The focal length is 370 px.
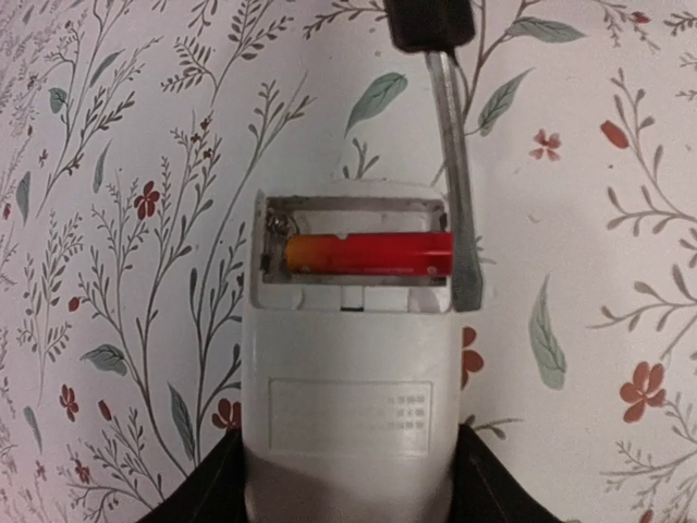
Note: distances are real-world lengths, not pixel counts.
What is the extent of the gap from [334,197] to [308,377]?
0.04 metres

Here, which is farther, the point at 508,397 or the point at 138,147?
the point at 138,147

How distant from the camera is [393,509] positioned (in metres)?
0.08

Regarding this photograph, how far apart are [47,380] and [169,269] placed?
0.10m

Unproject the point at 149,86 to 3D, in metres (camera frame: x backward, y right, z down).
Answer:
(-0.139, -0.088, -0.076)

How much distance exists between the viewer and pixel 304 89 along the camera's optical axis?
0.12 meters

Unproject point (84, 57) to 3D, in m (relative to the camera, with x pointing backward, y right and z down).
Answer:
(-0.159, -0.154, -0.117)

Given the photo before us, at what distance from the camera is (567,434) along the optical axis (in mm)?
87

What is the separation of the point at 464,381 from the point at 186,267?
0.319 feet

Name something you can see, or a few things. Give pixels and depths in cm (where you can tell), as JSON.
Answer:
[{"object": "white remote", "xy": [346, 381], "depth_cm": 8.1}, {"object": "screwdriver", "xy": [456, 163]}]

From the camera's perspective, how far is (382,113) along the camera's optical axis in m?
0.11

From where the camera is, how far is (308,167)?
0.12 metres

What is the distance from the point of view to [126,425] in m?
0.12

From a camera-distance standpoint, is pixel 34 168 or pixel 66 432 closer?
pixel 66 432

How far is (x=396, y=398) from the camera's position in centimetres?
8.0

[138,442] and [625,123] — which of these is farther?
[138,442]

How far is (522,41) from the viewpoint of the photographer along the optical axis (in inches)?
4.02
